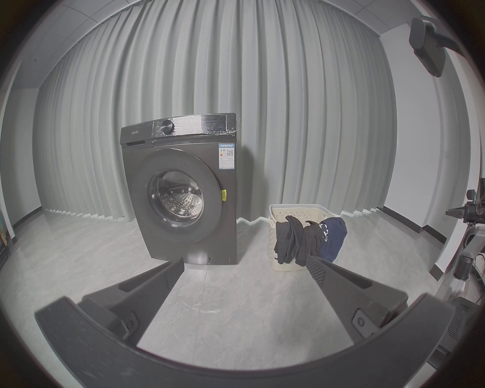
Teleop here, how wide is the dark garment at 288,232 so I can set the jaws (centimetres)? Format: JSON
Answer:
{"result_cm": 11.3}
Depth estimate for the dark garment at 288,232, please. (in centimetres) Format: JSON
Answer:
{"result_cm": 56.0}
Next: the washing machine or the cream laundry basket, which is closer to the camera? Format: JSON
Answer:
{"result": "washing machine"}
